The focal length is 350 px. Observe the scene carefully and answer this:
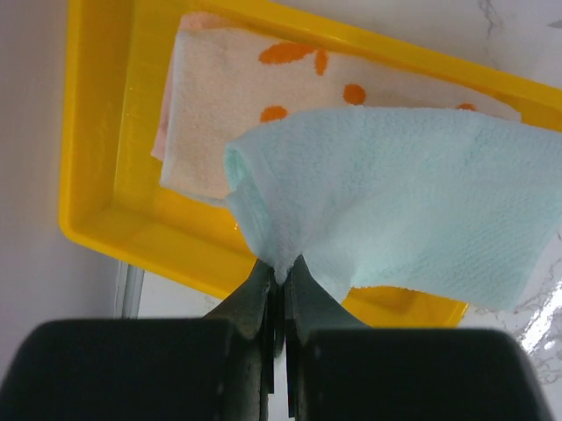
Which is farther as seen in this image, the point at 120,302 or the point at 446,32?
the point at 120,302

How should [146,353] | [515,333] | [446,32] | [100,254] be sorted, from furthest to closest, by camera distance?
[100,254] > [515,333] > [446,32] > [146,353]

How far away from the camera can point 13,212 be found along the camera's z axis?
28.7 cm

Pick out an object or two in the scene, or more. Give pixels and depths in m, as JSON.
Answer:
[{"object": "yellow tray", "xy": [97, 202], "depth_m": 0.355}, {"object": "orange-printed towel", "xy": [238, 97], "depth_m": 0.258}, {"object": "folded mint green towel", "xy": [413, 202], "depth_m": 0.178}]

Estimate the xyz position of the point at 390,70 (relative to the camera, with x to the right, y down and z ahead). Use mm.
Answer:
(71, -96, 233)

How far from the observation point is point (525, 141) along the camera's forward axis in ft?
0.571

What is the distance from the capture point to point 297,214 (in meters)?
0.131

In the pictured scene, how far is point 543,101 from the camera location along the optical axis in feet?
0.716

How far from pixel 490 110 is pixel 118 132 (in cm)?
32.8

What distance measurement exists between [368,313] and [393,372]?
0.335 meters

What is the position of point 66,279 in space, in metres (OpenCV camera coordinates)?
(-0.247, 0.076, 0.383)

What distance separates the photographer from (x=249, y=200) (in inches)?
5.12

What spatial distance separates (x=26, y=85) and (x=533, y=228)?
13.94 inches

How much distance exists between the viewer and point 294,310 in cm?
8.2

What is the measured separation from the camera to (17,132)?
0.265 metres

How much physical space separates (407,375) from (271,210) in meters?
0.099

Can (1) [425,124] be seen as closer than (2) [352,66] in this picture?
Yes

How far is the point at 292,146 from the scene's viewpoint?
0.141 m
